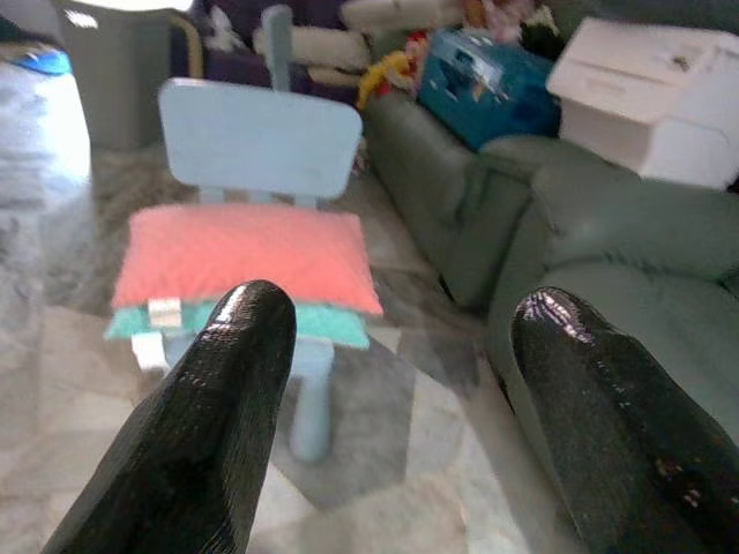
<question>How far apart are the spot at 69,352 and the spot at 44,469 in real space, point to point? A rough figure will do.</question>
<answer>0.30m</answer>
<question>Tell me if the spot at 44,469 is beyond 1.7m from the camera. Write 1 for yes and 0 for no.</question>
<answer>0</answer>
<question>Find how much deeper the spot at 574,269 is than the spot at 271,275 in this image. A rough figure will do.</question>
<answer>0.17m</answer>
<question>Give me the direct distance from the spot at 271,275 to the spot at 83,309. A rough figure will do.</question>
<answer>0.75m</answer>
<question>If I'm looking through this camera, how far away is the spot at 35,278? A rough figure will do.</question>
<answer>1.29m</answer>
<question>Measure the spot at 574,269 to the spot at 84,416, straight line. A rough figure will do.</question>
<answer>1.07m</answer>
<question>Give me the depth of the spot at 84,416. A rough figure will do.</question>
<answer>0.99m</answer>
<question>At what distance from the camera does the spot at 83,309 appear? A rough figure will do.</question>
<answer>1.23m</answer>
